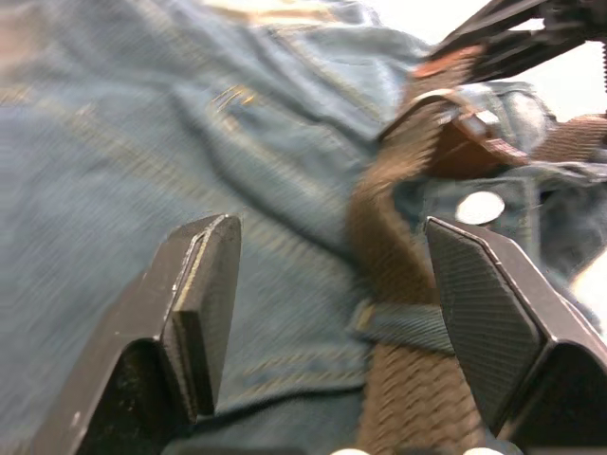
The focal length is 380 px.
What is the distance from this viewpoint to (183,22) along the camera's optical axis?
25.8cm

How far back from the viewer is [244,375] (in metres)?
0.12

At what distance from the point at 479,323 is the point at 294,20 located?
1.110ft

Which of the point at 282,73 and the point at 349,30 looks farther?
the point at 349,30

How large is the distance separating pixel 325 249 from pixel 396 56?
0.26m

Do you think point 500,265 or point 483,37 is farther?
point 483,37

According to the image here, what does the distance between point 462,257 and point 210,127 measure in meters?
0.15

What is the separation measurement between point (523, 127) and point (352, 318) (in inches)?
8.67

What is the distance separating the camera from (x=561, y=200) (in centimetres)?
19.5

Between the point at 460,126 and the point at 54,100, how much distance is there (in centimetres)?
19.5

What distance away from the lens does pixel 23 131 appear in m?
0.17

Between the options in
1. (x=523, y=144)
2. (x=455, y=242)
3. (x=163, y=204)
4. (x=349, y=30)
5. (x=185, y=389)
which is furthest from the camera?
(x=349, y=30)

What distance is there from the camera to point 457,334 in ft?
0.26

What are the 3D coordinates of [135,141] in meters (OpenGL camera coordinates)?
(-0.080, 0.040, -0.179)

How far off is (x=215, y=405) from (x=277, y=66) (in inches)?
9.65

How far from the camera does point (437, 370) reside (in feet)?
0.36

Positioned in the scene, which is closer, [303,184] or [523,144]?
[303,184]

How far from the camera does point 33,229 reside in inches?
5.38

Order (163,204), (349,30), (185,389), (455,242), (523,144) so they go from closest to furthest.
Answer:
(185,389) < (455,242) < (163,204) < (523,144) < (349,30)

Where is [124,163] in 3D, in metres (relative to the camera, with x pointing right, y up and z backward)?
(-0.080, 0.027, -0.169)

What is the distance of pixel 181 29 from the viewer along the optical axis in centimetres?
25.0

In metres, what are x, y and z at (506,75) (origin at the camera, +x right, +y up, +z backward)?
(0.109, 0.078, -0.194)

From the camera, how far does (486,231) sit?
77mm
